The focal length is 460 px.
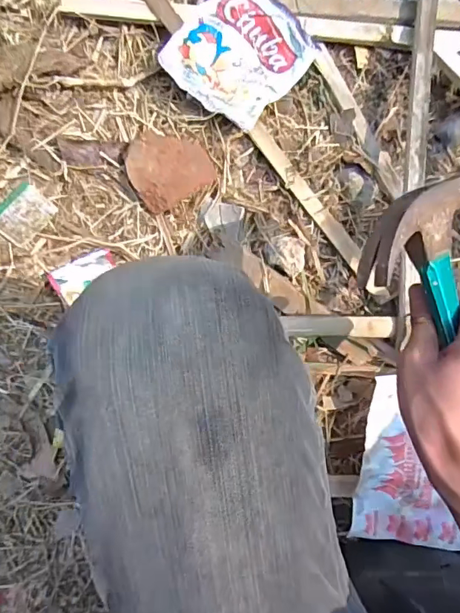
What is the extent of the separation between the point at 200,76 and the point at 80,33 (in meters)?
0.140

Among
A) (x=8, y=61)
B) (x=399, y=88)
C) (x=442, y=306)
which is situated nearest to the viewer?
(x=442, y=306)

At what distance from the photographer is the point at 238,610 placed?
189mm

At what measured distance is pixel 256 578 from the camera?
19.1cm

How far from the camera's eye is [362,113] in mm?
514

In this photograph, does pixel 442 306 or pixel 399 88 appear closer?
pixel 442 306

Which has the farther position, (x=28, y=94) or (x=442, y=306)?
(x=28, y=94)

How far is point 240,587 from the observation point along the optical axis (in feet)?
0.616

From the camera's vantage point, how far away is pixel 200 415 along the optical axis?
175mm

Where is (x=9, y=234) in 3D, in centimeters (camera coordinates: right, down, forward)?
(-24.2, -7.9, 50.6)

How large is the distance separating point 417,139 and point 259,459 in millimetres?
408

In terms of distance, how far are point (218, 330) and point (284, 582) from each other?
0.116 m

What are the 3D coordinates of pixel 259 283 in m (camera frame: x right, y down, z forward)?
(0.035, -0.026, 0.536)

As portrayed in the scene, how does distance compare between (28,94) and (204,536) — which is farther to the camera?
(28,94)

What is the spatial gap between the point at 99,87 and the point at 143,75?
49 mm

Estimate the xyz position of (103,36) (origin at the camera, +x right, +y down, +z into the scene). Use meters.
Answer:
(-0.136, -0.291, 0.496)

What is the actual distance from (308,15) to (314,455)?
0.462 metres

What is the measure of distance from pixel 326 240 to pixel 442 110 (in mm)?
196

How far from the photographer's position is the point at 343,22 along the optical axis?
0.486 meters

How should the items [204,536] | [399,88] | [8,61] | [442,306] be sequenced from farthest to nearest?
[399,88] > [8,61] > [442,306] > [204,536]

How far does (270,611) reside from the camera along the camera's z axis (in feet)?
0.643

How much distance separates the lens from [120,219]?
0.530 meters

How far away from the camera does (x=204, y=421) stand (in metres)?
0.176
